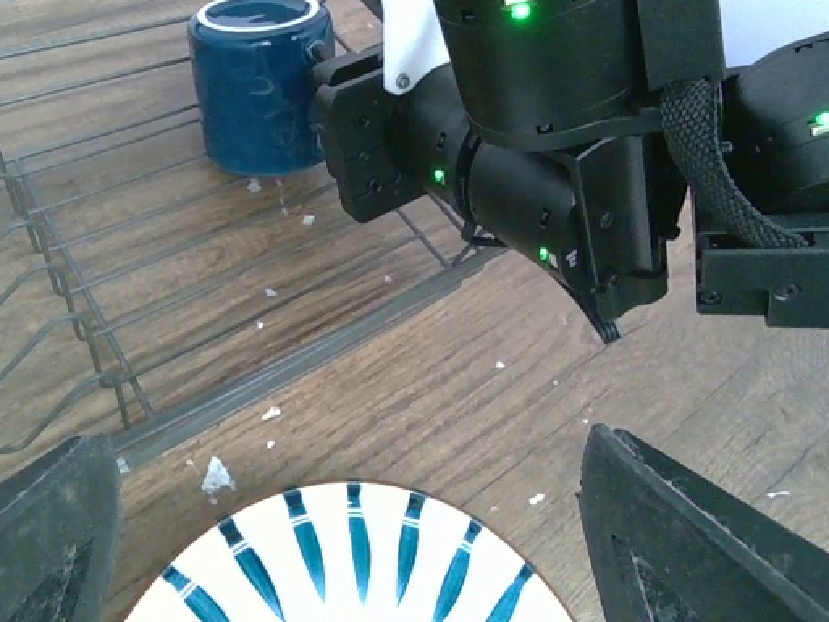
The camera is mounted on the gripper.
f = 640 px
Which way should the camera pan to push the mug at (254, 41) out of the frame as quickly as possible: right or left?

right

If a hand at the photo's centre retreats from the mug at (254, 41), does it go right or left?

right

